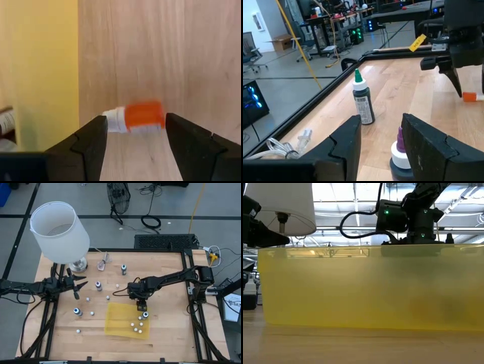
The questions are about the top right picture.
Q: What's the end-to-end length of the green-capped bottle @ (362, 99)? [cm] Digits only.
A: 12.3
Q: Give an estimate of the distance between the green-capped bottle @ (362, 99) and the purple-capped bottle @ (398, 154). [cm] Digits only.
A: 16.3
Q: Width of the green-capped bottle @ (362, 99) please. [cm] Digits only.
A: 3.3
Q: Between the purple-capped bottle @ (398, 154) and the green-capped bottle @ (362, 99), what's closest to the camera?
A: purple-capped bottle
